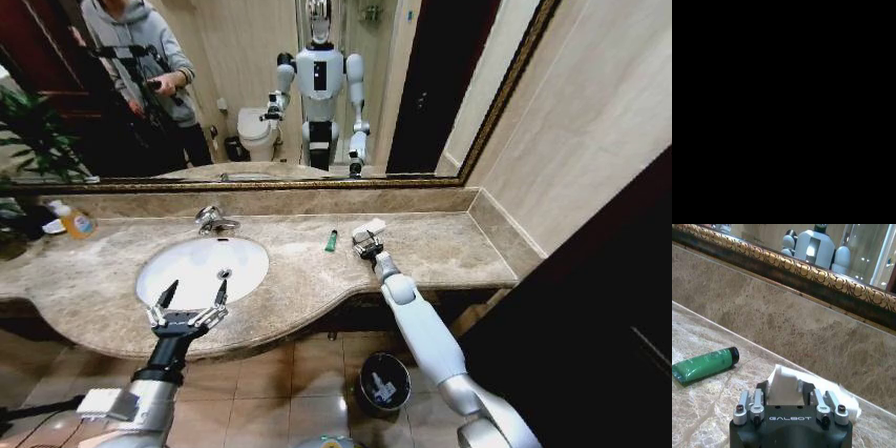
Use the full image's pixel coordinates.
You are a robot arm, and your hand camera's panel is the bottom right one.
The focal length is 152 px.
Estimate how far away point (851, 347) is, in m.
0.333
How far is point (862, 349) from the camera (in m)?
0.326
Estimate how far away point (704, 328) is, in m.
0.386
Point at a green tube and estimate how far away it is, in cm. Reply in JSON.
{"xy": [702, 364], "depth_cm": 22.3}
